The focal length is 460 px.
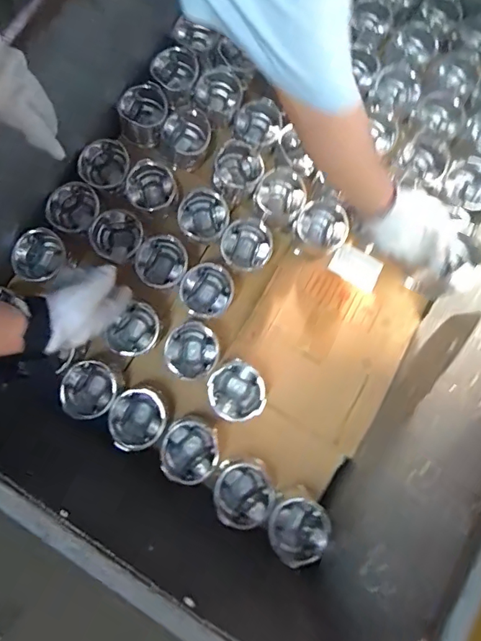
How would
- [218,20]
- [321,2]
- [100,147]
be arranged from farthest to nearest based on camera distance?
[100,147], [218,20], [321,2]

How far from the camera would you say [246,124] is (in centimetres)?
83.4

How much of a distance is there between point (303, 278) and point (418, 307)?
226mm

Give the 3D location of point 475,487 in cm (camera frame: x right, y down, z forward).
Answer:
(23.9, 16.3, 53.8)

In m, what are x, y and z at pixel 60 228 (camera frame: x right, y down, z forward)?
(-0.311, -0.160, 0.765)

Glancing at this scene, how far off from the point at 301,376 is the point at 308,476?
16.0 cm

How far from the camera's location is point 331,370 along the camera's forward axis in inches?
33.81

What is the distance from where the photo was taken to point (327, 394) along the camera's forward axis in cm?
86.8

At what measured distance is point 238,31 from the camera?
40.3 cm

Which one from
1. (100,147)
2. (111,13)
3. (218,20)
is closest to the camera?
(218,20)

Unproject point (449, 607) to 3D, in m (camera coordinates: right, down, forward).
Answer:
(0.188, 0.254, 0.500)

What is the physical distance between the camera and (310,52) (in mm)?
386

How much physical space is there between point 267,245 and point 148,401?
33.7 cm

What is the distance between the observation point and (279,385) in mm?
861

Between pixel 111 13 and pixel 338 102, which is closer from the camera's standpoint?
pixel 338 102

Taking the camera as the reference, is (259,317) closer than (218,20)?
No

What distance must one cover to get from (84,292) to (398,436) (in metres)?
0.57

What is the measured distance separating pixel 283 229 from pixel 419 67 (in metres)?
0.43

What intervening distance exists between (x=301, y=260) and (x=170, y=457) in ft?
1.33

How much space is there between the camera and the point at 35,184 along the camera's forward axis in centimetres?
72.1

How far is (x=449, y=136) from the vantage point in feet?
2.86

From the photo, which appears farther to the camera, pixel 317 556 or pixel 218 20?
pixel 317 556

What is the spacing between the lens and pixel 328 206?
32.48 inches
